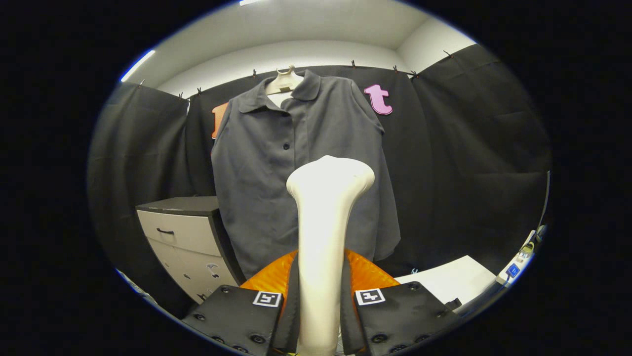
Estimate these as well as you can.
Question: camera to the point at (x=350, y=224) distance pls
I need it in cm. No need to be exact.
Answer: 35

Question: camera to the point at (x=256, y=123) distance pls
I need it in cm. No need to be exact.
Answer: 37

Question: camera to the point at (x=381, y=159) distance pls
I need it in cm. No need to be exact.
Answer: 34

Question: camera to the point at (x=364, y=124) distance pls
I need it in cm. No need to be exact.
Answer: 34

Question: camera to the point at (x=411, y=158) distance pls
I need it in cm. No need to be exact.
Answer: 92

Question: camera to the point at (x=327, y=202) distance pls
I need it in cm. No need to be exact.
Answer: 14

